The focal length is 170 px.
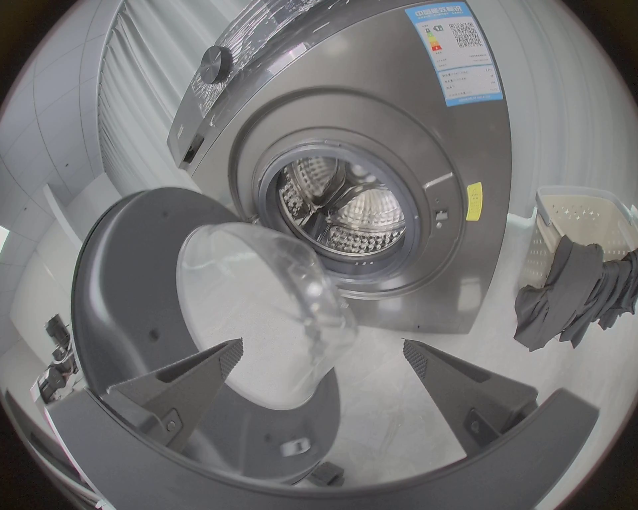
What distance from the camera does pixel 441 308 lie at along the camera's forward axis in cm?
35.9

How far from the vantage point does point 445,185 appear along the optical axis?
181mm

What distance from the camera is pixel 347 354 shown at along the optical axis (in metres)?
0.58

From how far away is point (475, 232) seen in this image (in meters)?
0.20

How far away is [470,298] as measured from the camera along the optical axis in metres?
0.29

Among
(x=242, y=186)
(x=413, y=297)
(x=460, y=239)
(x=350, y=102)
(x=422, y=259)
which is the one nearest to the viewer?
(x=350, y=102)

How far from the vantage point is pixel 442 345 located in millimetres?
438

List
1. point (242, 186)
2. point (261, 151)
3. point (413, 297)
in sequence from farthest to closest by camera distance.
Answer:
point (413, 297), point (242, 186), point (261, 151)

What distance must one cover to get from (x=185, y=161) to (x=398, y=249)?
532 millimetres

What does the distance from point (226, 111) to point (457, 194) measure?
35.2cm

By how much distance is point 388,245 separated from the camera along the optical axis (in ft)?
1.31

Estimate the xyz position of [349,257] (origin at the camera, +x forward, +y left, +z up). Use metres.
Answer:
(0.460, -0.080, -0.008)

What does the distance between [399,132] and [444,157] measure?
0.194 feet

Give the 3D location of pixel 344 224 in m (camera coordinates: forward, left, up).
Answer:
(0.610, -0.088, 0.109)

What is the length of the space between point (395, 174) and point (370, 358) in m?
0.58

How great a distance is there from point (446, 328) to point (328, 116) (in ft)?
1.91

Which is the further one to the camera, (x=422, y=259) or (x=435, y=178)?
(x=422, y=259)

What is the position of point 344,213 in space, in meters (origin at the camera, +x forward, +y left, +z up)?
(0.616, -0.088, 0.149)

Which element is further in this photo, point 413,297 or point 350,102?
point 413,297

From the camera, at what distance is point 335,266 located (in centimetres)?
45.2

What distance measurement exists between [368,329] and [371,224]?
1.281 feet

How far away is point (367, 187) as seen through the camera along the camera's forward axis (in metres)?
0.53

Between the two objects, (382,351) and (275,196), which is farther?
(382,351)
